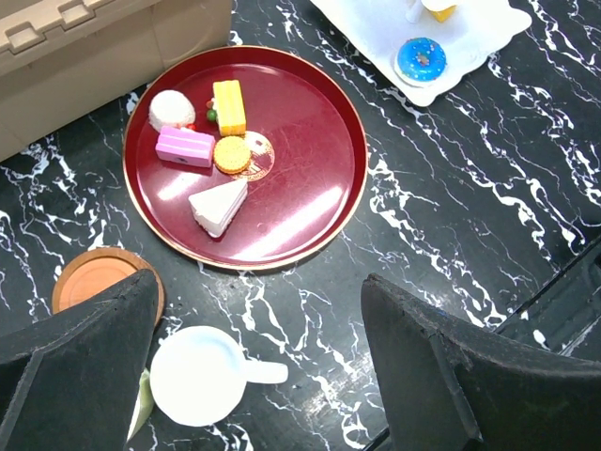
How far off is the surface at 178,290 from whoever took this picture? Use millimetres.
It's roughly 464 millimetres from the lens.

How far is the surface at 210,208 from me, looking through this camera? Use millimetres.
That's 447 millimetres.

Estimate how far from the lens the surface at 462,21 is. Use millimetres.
Close to 624 millimetres.

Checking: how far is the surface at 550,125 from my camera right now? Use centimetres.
Depth: 60.2 centimetres.

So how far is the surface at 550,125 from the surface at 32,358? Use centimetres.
Straight line: 68.8 centimetres.

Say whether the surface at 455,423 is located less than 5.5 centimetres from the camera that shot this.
No.

